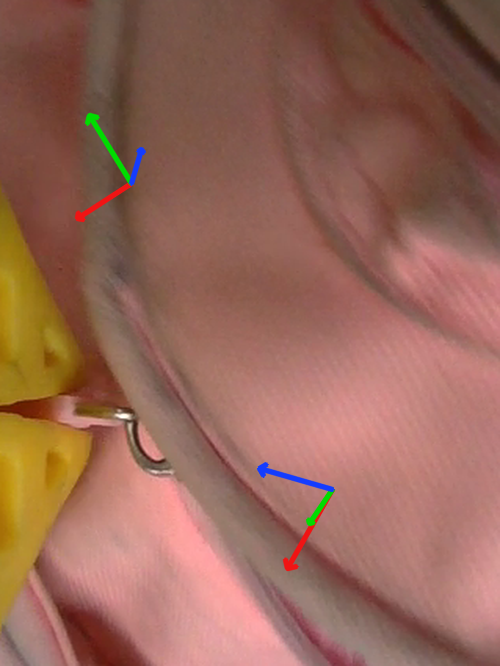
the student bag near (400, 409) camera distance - 3.0 in
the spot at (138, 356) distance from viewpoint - 3.3 in
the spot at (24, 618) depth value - 3.7 in
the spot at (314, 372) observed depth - 3.1 in
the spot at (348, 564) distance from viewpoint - 3.1 in
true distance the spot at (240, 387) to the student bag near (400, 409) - 0.8 in
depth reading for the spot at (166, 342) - 3.3 in
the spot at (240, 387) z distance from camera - 3.1 in
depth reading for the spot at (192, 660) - 3.7 in
